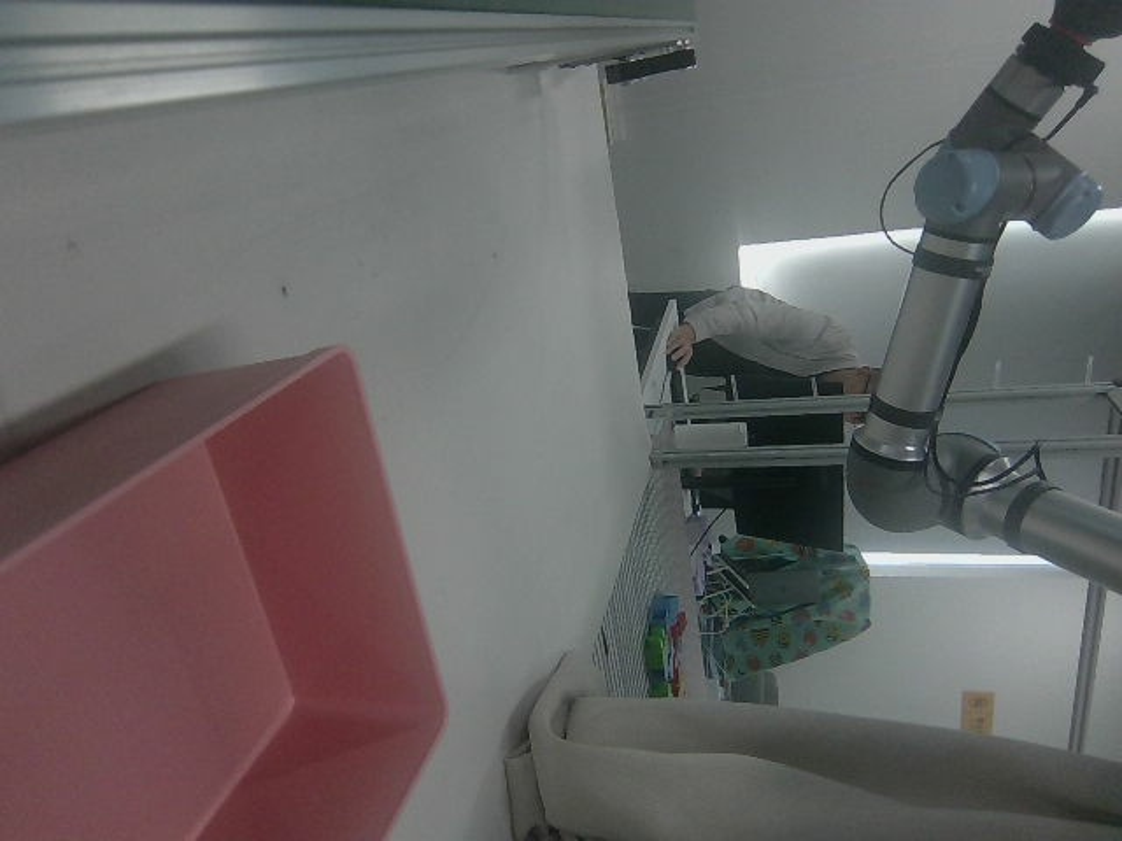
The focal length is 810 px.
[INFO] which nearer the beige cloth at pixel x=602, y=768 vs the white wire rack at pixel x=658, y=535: The beige cloth.
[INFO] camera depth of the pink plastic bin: 437 mm.
